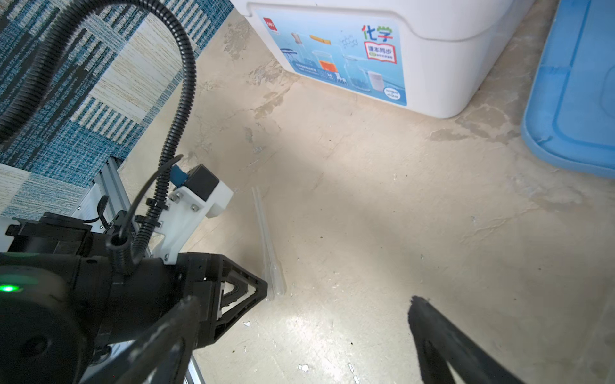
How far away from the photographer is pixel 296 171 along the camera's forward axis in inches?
11.55

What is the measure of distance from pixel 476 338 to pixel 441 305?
0.093ft

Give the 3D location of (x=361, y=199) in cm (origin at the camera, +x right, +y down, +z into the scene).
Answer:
(6.4, 1.1, 24.2)

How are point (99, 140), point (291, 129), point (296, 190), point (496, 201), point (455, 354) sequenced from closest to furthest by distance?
point (455, 354) → point (496, 201) → point (296, 190) → point (291, 129) → point (99, 140)

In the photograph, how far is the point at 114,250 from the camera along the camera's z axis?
142mm

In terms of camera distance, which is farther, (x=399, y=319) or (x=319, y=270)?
(x=319, y=270)

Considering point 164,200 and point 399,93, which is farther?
point 399,93

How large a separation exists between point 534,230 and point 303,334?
22.2 cm

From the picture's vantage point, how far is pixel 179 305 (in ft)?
0.28

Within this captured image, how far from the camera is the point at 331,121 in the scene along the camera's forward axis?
0.29 metres

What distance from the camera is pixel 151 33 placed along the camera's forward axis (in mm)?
514

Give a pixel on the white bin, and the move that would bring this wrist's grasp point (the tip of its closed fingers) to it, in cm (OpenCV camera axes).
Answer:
(449, 66), offset (10.7, -13.4, 6.3)

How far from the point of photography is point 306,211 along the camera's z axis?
0.27 meters

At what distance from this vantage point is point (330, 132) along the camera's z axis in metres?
0.29

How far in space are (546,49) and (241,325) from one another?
0.41m

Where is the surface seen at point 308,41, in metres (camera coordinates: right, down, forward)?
(0.005, -0.150, 0.234)

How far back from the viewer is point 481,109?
21.6cm

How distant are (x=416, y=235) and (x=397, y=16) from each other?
169 millimetres
